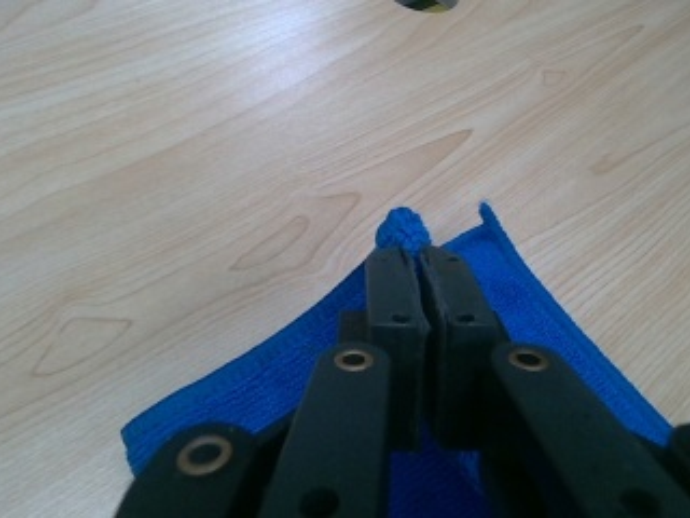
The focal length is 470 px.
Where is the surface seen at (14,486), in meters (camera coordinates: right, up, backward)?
(-0.092, -0.063, -0.133)

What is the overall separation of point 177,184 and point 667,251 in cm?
21.4

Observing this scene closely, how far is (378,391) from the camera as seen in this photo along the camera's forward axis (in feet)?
0.21

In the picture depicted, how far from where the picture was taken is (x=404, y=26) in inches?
10.34

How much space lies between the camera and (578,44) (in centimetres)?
27.7

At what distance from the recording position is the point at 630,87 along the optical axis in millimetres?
262

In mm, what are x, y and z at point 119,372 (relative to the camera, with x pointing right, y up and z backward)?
(-72, -36, -151)

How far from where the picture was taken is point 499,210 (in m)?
0.20

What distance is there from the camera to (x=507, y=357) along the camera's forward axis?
0.07 meters

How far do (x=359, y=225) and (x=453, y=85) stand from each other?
4.20 inches

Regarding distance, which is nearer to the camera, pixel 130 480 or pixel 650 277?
pixel 130 480

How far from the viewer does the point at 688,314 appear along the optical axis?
189 mm

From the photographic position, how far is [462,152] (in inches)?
8.63

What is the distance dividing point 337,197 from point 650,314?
0.14 meters

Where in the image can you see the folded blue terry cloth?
[402, 229]

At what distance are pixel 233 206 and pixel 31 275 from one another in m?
0.07

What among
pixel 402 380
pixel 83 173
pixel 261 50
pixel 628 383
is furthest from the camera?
pixel 261 50

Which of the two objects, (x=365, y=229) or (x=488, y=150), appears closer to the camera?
(x=365, y=229)
